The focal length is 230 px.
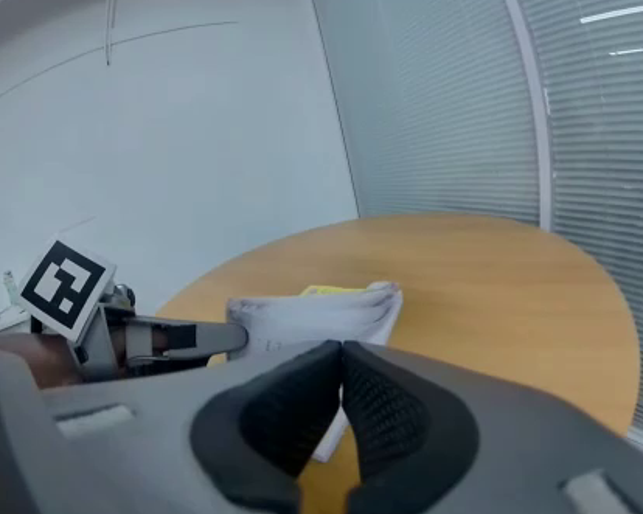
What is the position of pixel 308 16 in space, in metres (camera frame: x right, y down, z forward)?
(-0.134, -1.628, 1.115)

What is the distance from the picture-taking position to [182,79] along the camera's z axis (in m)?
1.134

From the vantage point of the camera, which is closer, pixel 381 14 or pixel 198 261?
pixel 381 14

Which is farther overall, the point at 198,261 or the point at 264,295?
the point at 198,261

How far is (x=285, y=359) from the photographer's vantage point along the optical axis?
3.70 inches

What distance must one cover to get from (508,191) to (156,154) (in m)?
1.785

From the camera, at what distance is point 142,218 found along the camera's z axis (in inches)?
50.08

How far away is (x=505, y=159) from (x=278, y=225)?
1333 millimetres

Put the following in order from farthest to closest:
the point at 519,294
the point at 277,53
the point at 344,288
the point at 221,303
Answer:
the point at 277,53
the point at 221,303
the point at 344,288
the point at 519,294

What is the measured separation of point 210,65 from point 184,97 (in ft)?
0.901

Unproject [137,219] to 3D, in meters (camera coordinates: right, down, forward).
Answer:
(-1.151, -0.198, 1.264)

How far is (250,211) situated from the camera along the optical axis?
149.2 cm

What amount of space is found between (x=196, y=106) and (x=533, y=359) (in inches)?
70.64

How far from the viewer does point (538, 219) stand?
20.76 inches

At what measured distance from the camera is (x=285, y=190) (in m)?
1.526

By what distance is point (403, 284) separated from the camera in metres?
0.430

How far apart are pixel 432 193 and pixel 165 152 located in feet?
4.996

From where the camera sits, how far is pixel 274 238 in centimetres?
158.1

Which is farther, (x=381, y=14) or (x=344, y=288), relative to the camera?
(x=381, y=14)

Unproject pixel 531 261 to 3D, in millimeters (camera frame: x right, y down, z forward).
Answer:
(406, 22, 355)

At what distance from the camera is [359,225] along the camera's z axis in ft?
2.860

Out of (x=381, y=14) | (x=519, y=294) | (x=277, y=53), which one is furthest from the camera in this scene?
(x=277, y=53)

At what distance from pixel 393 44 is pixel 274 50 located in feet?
3.267
